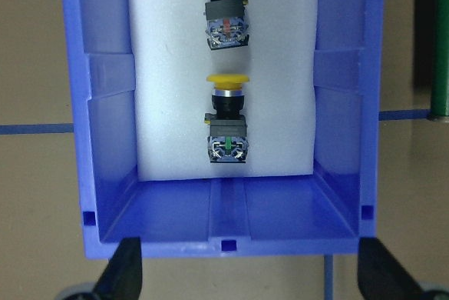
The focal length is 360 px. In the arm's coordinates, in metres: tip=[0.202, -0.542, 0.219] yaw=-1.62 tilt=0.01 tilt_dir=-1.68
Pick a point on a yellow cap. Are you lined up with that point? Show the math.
Yellow cap: at (224, 81)
Spot straight below the gripper: (238, 160)
Gap right in the image ≈ -0.011 m
Gap up in the image ≈ 0.072 m
Image right, in the arm's axes = (cos(yaw), sin(yaw)) = (cos(-1.62), sin(-1.62)) = (-0.049, -0.999)
Image up, in the arm's axes = (-sin(yaw), cos(yaw)) = (0.999, -0.049)
Move = gap right × image right + gap up × image up = -0.011 × (-0.049, -0.999) + 0.072 × (0.999, -0.049) = (0.072, 0.007) m
Target = tip + move = (0.202, -0.542) + (0.072, 0.007) = (0.274, -0.535) m
Length of the move = √(0.072² + 0.007²) = 0.072 m
Lined up (within 0.02 m)? 0.072 ≥ 0.02, so no
